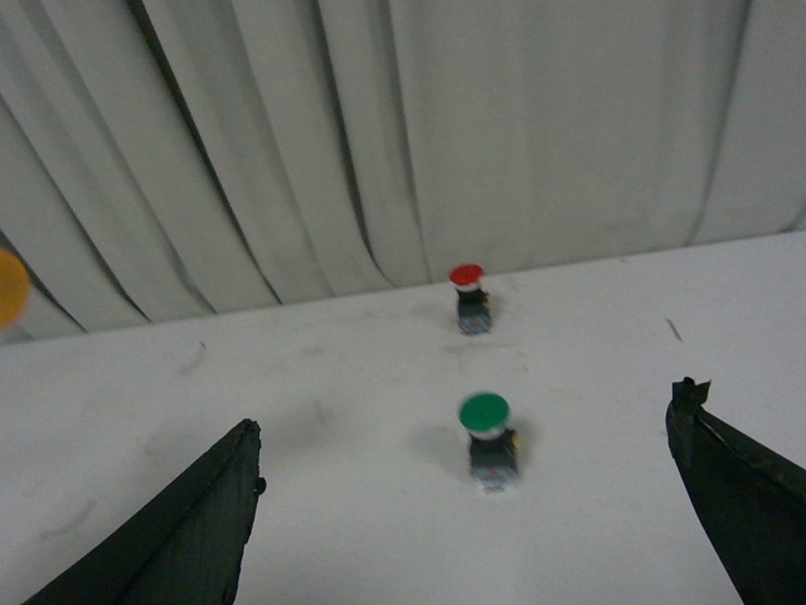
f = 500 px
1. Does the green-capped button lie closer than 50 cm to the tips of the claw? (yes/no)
Yes
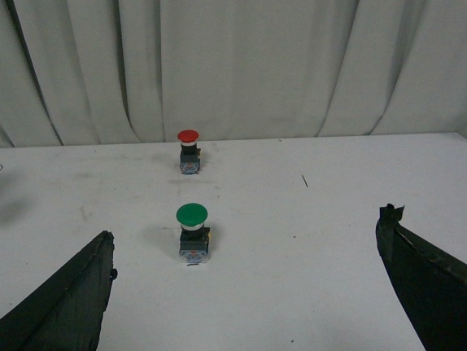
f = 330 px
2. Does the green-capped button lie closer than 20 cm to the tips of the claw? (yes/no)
No
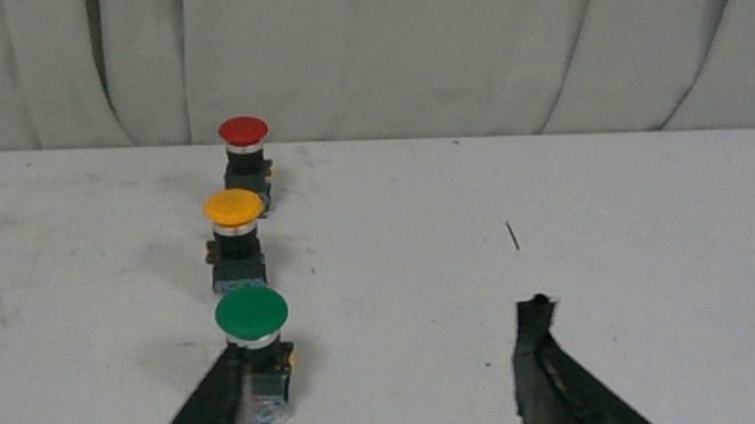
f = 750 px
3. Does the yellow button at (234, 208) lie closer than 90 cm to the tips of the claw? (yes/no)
Yes
